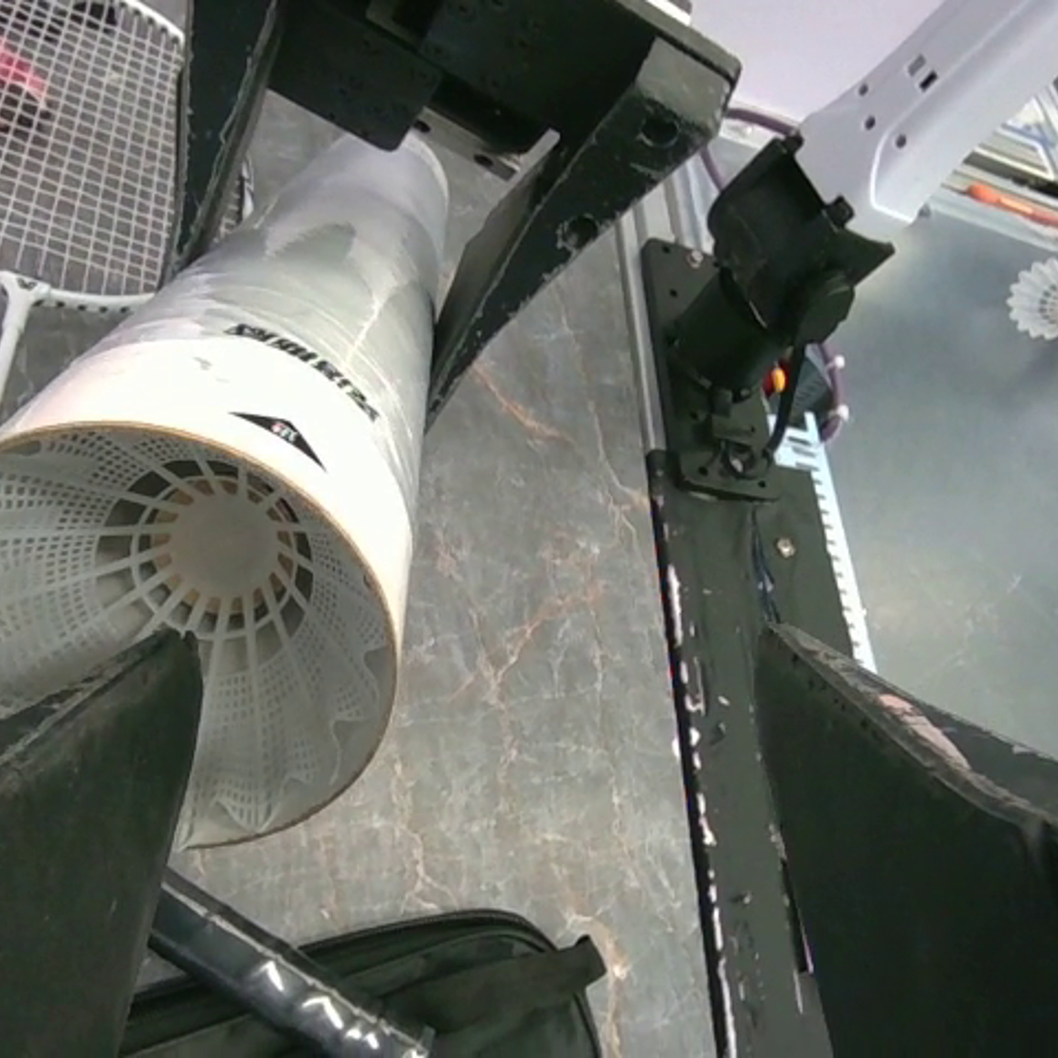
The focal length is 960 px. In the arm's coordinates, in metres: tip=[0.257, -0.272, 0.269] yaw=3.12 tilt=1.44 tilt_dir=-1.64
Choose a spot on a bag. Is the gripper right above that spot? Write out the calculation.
Bag: at (468, 975)
Spot straight below the gripper: (272, 926)
Gap right in the picture ~ 0.072 m
Gap up in the picture ~ -0.017 m
Picture right, in the arm's axes = (cos(yaw), sin(yaw)) = (cos(3.12), sin(3.12)) = (-1.000, 0.022)
Picture up, in the arm's axes = (-sin(yaw), cos(yaw)) = (-0.022, -1.000)
Move = gap right * picture right + gap up * picture up = 0.072 * (-1.000, 0.022) + (-0.017) * (-0.022, -1.000) = (-0.072, 0.019) m
Target = tip + move = (0.257, -0.272) + (-0.072, 0.019) = (0.185, -0.253) m
Length of the move = sqrt((-0.072)**2 + 0.019**2) = 0.074 m
Lined up (within 0.02 m)? 0.074 >= 0.02, so no
